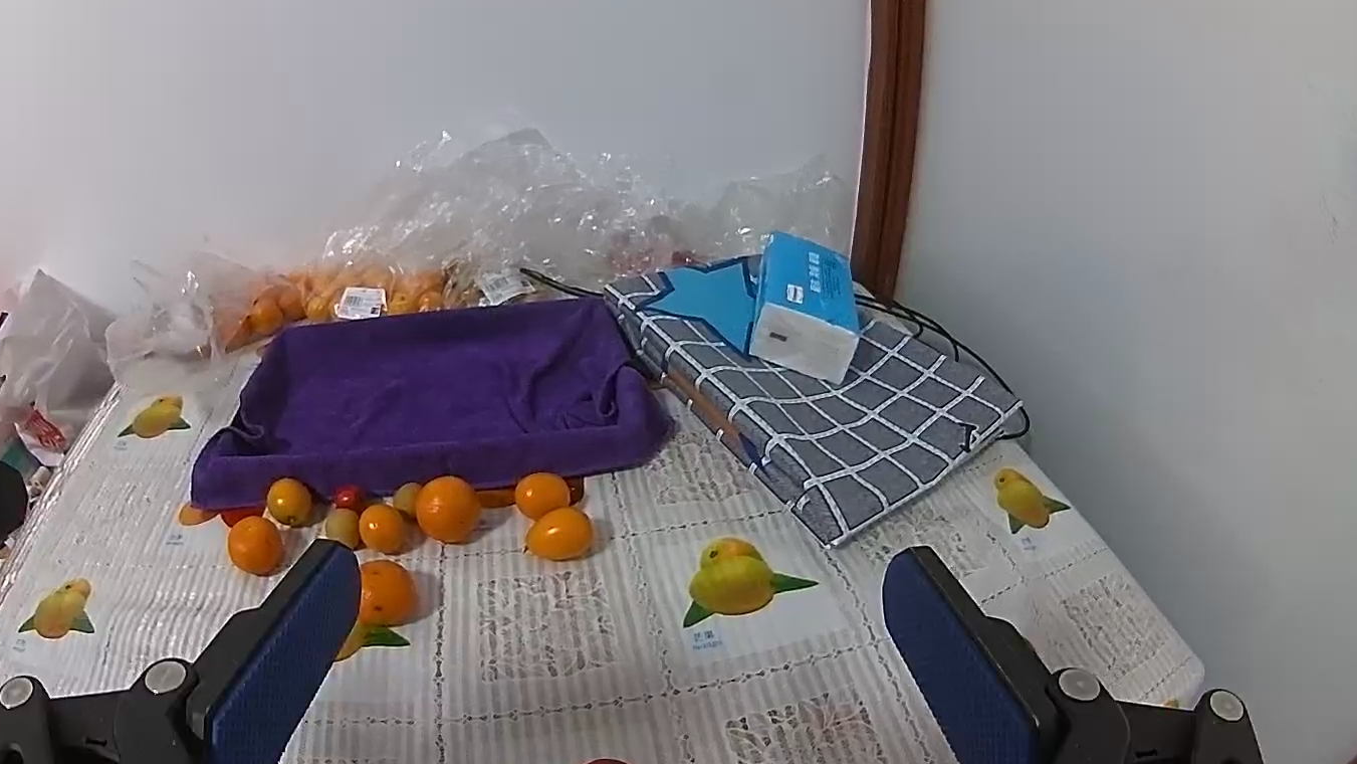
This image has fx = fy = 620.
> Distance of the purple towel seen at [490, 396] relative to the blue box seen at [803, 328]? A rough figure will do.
Around 0.27 m, point to point.
